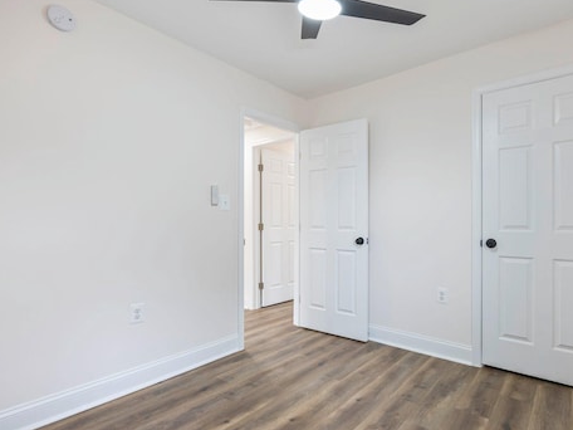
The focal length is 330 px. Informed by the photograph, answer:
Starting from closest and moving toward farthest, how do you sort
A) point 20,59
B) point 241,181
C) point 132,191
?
point 20,59, point 132,191, point 241,181

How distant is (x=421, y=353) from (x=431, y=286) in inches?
23.3

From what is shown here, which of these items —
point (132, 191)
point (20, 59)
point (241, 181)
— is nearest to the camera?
point (20, 59)

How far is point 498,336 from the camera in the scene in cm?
235

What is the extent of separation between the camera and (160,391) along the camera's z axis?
2317 millimetres

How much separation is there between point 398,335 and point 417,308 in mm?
320

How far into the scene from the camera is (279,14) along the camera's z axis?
2.18 m

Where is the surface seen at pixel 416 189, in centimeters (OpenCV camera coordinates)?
(117, -23, 283)

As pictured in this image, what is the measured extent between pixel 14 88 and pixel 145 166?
2.50ft

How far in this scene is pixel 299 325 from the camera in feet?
11.7

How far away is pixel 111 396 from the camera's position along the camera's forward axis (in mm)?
2223

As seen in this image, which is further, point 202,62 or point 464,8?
point 202,62

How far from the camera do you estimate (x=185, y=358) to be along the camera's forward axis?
8.56 ft

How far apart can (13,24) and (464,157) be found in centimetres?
299

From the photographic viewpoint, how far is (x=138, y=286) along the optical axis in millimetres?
2383

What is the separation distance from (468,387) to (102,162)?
112 inches

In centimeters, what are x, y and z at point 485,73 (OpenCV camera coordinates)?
(155, -110, 242)

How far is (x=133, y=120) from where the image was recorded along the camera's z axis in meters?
2.37

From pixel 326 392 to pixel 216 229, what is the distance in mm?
1504

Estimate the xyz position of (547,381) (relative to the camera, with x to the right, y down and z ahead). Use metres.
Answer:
(1.82, 1.16, 2.12)

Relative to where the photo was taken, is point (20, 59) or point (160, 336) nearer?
point (20, 59)

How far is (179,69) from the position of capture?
262 cm

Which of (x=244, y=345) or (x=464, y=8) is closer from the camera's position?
(x=464, y=8)
